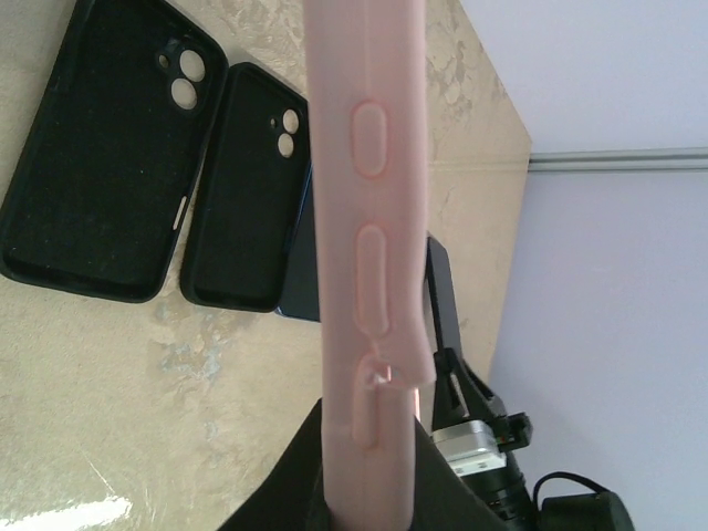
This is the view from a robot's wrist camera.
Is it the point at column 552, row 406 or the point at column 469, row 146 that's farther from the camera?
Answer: the point at column 552, row 406
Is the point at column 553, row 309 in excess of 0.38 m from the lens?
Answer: yes
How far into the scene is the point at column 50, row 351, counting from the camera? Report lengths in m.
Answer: 0.201 m
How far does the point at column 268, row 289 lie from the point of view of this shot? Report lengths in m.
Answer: 0.300 m
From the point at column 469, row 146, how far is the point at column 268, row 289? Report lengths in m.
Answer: 0.375 m
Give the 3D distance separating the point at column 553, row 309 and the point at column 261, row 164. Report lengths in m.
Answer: 0.647 m
